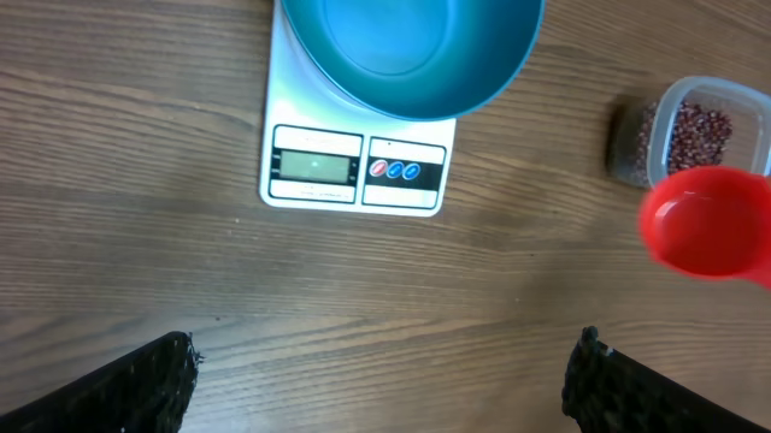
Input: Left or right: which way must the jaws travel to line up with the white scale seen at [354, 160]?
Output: left
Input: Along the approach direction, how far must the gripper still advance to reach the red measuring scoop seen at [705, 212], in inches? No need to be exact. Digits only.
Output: 5
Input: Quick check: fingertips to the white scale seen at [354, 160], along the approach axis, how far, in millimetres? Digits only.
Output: 227
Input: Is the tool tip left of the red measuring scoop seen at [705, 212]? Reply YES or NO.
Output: YES
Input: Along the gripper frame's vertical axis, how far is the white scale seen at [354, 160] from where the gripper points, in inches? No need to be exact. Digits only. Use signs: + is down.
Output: 1
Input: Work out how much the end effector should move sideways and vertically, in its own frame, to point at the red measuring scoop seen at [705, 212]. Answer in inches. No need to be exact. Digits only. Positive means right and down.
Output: 7, 1
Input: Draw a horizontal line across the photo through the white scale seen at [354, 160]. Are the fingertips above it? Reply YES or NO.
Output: NO
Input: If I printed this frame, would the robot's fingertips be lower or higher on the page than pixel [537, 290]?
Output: lower
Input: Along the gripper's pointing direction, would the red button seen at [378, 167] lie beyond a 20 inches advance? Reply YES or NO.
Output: NO
